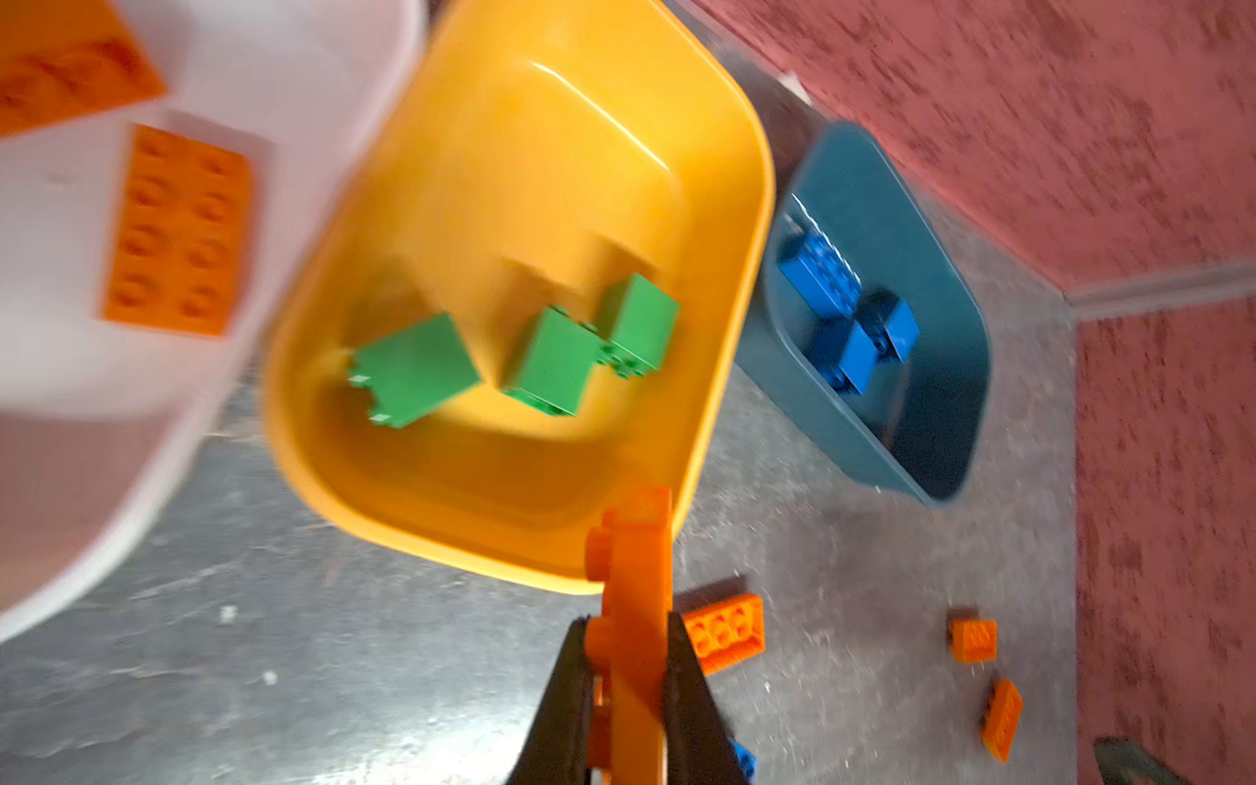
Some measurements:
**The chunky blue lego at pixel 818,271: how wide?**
I'd estimate 4.0 cm.

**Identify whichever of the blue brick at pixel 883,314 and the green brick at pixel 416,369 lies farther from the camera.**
The farther one is the blue brick.

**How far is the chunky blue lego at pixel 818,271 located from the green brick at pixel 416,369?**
Looks like 27.7 cm.

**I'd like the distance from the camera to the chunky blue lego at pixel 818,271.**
Close to 32.1 cm.

